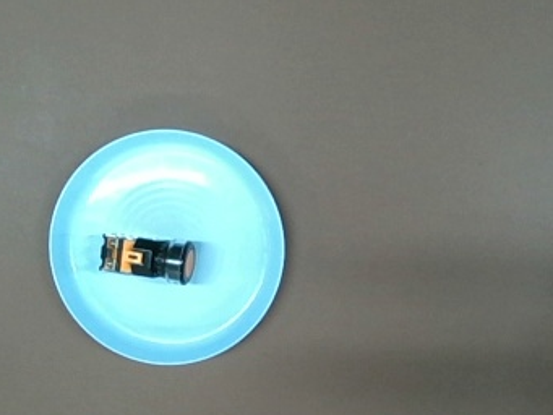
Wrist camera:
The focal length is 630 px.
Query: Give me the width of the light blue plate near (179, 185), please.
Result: ~7.4in
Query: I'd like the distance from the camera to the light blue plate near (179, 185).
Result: ~19.9in
